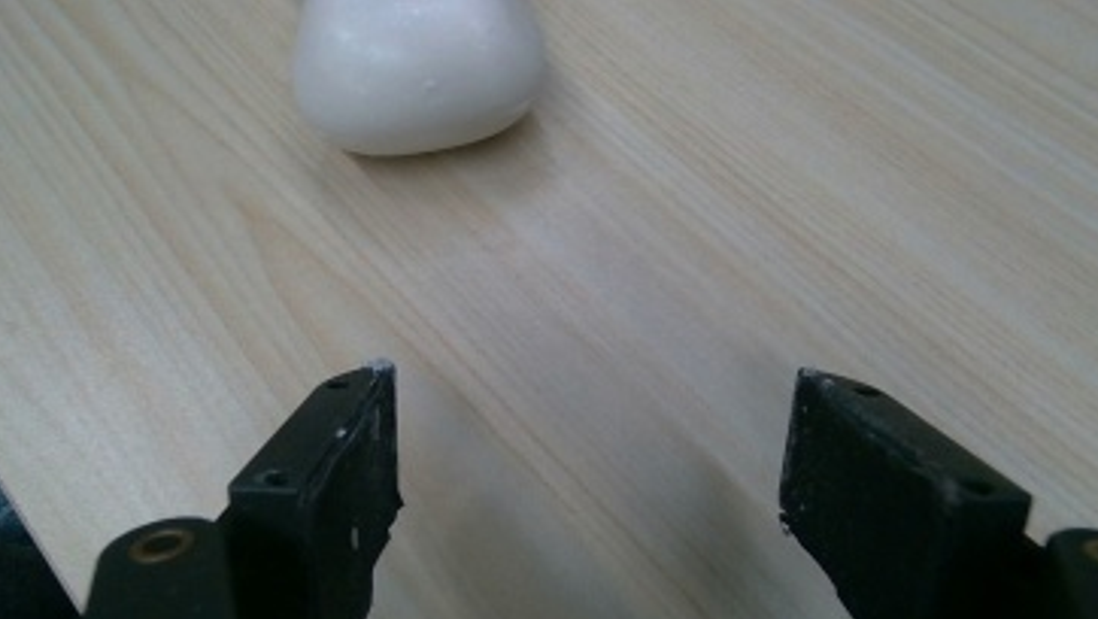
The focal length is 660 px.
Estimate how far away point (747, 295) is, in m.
0.14
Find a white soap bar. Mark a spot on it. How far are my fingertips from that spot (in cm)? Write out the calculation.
Where the fingertips would meet: at (578, 399), depth ≈ 11.2 cm
White soap bar: at (417, 65), depth ≈ 12.1 cm
Forward = object depth − fingertip depth = 12.1 − 11.2 = 0.9 cm
Right of the fingertips ≈ -2.9 cm
Down from the fingertips ≈ -6.1 cm
Straight-line distance = √(forward² + right² + down²) = √(0.9² + (-2.9)² + (-6.1)²) = 6.8 cm
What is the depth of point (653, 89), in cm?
15.4
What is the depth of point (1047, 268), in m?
0.14
